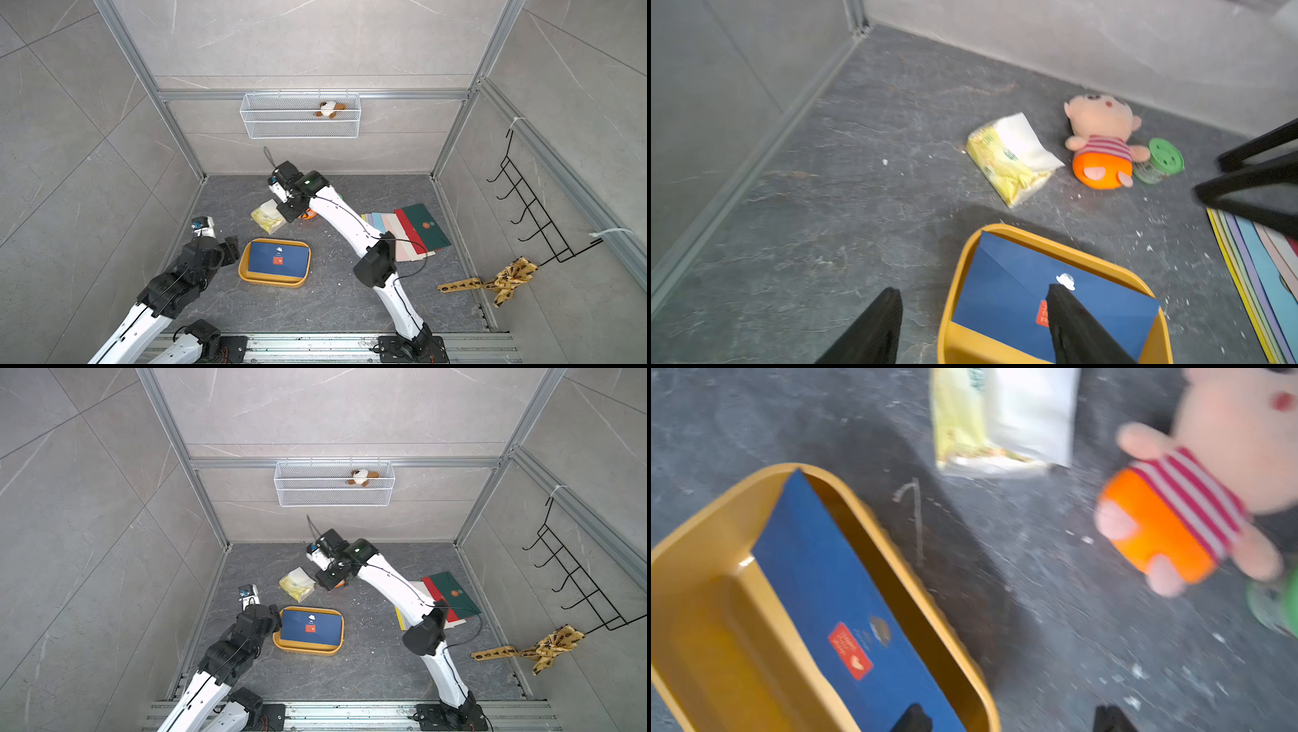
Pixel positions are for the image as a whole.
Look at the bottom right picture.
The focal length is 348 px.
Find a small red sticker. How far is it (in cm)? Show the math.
Location: (852, 651)
Edge pixels: (834, 629), (865, 674)
Size in pixels = √((865 − 834)² + (674 − 629)²) = 55 px
Real size ≈ 3.8 cm
Distance from the camera = focal length × real size ÷ size in pixels = 348 × 3.8 ÷ 55 = 24.0 cm
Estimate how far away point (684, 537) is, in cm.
23.2
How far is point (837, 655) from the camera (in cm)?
26.0
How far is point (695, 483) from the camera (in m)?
0.292
